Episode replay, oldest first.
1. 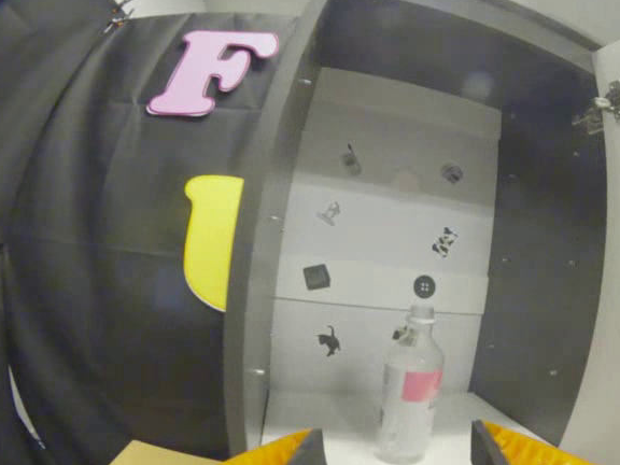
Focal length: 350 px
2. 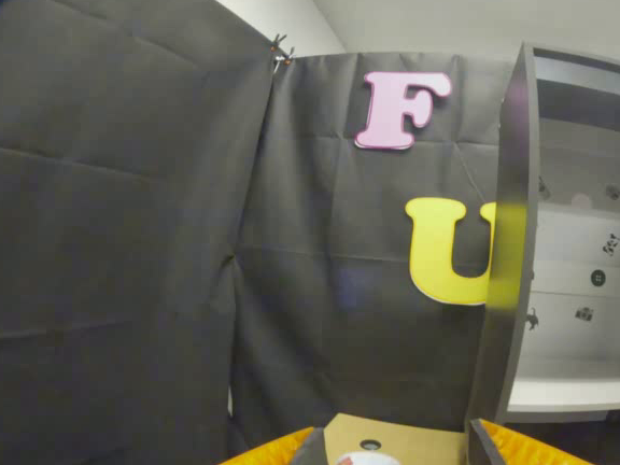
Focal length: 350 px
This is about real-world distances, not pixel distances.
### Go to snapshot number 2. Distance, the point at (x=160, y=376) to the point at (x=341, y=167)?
Just about 88.0 cm.

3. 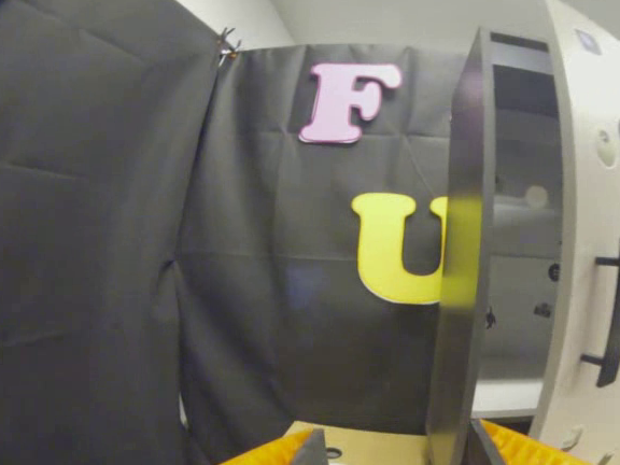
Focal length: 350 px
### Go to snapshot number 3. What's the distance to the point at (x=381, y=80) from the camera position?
It's about 103.2 cm away.

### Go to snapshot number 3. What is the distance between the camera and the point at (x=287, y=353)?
96.1 cm.

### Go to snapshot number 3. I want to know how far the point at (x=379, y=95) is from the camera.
Roughly 102.4 cm.

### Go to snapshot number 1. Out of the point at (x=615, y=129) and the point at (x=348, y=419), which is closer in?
That would be the point at (x=615, y=129).

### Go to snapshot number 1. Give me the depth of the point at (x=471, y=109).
57.5 cm from the camera.

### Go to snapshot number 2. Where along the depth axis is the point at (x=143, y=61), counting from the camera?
Approximately 81.5 cm.

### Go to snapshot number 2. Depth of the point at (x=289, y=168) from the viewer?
Estimated at 110.3 cm.

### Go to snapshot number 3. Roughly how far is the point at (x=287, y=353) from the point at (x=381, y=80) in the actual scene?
102.5 cm or so.

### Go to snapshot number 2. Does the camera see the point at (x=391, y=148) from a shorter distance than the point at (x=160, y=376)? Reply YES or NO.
NO

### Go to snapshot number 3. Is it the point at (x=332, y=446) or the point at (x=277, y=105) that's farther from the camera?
The farther one is the point at (x=277, y=105).

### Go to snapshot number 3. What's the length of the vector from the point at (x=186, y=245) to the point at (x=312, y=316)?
Estimated: 47.8 cm.

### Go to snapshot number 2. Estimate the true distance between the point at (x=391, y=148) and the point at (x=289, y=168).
roughly 33.2 cm

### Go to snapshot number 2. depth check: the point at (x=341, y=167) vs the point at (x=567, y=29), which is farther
That would be the point at (x=567, y=29).

